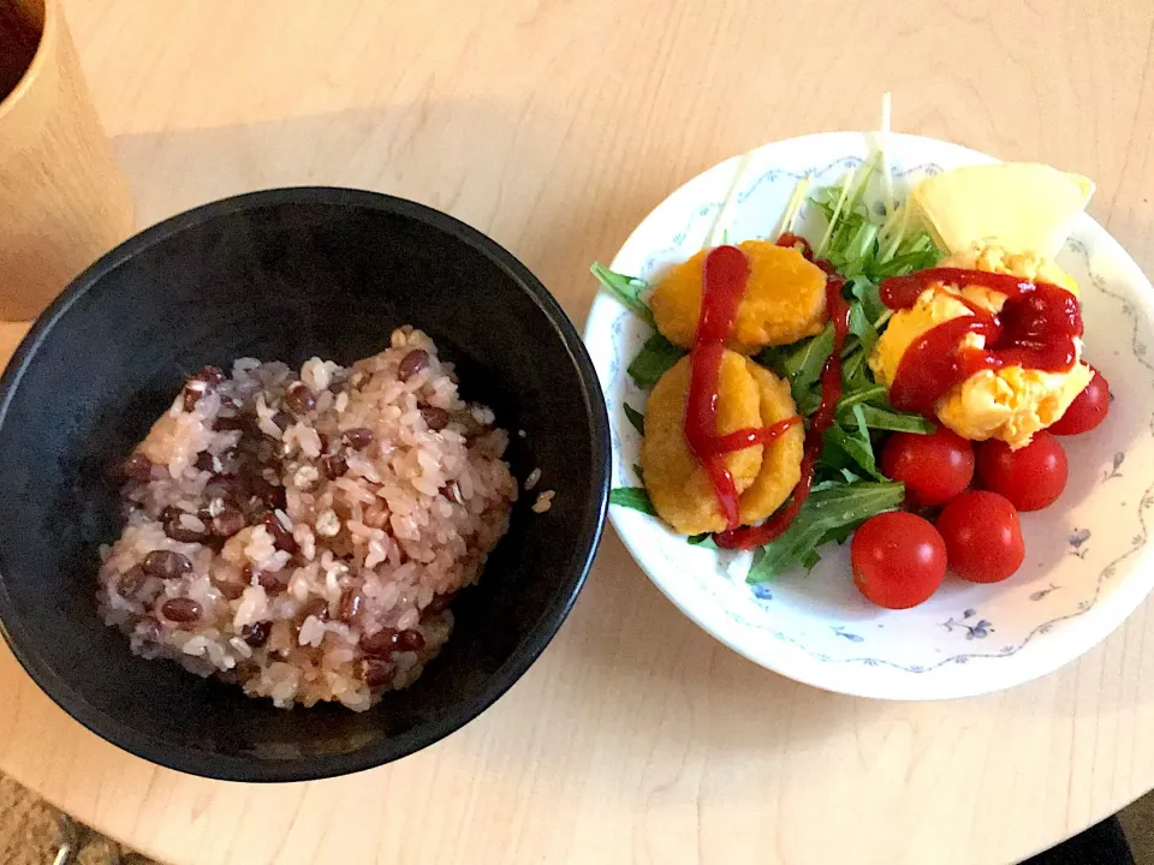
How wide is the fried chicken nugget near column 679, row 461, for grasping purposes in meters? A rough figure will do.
about 0.03 metres
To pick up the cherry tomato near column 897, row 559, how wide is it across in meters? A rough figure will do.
about 0.03 metres
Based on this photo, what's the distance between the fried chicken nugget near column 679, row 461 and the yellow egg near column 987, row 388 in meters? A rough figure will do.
about 0.09 metres
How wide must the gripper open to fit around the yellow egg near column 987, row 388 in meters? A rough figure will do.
about 0.06 metres
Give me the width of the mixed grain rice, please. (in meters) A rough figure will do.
about 0.12 metres
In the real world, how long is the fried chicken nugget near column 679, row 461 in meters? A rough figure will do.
about 0.05 metres
